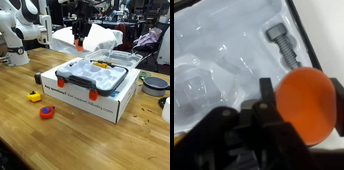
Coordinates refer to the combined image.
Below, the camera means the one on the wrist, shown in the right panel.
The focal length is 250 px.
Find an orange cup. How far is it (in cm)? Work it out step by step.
Pixel: (305, 107)
Edge pixels: (285, 75), (332, 129)
Size in the image = √((332 - 285)² + (129 - 75)²) = 72 px
True size ≈ 4.3 cm
Distance = focal length × true size / size in the image = 250 × 4.3 / 72 = 14.9 cm
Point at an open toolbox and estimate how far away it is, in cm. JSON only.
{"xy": [213, 39], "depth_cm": 29.6}
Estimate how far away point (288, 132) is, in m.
0.098
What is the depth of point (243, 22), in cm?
28.9
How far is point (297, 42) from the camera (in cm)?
25.3
